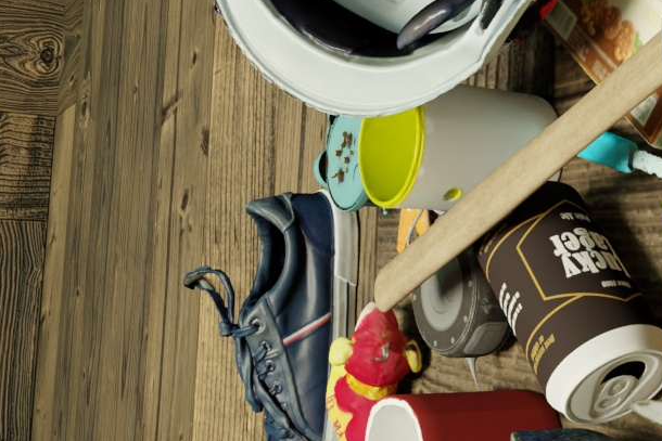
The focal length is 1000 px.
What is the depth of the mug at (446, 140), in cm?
63.2
